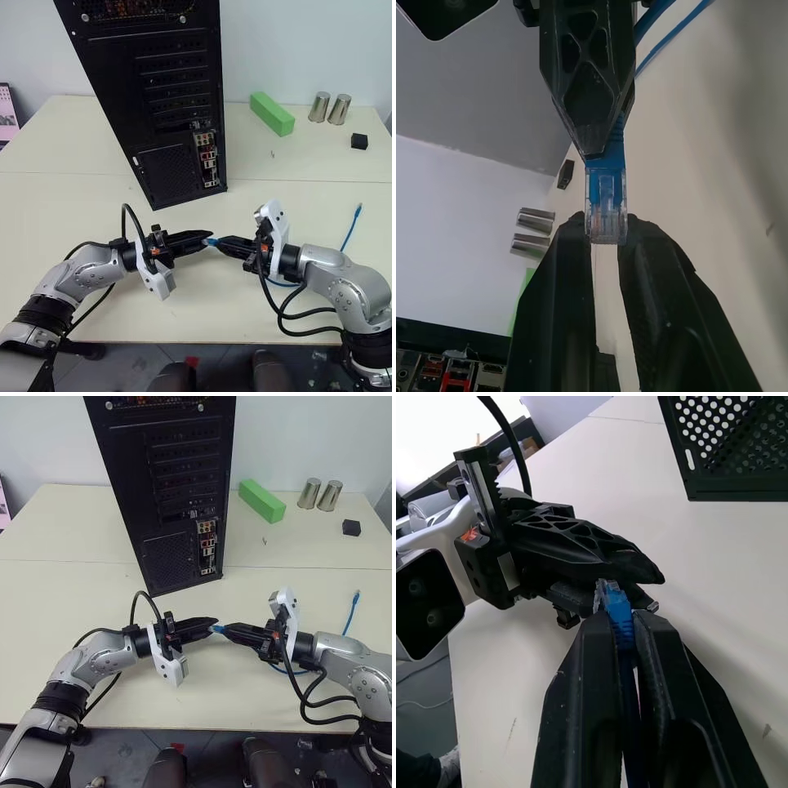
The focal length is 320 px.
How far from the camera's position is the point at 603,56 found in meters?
0.088

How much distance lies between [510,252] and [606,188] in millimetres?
609

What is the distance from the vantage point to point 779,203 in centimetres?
15.1

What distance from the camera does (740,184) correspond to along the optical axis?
0.587 ft

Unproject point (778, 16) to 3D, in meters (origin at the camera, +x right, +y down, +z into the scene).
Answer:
(0.106, -0.102, 0.186)

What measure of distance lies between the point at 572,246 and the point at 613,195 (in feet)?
0.055

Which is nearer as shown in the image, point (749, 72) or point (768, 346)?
point (768, 346)

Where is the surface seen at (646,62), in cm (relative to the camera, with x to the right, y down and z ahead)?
(6.3, -15.2, 37.1)

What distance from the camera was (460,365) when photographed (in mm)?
225

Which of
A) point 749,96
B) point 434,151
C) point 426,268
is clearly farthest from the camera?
point 434,151

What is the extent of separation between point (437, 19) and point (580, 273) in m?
0.120

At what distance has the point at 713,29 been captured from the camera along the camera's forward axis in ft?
0.822

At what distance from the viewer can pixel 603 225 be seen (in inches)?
3.23

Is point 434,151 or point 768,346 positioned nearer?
point 768,346

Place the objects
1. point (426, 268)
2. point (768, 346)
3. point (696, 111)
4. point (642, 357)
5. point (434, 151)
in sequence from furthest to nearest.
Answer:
point (434, 151) → point (426, 268) → point (696, 111) → point (768, 346) → point (642, 357)

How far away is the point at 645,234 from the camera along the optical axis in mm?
79

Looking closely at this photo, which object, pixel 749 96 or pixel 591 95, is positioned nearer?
pixel 591 95

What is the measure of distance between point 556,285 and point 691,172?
0.183 meters

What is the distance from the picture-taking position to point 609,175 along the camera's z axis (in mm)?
85

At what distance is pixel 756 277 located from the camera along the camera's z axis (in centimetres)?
15.2

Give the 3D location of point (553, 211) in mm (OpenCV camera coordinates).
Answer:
(-85, 35, 705)

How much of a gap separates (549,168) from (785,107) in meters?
0.697

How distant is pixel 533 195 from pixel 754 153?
2.157ft
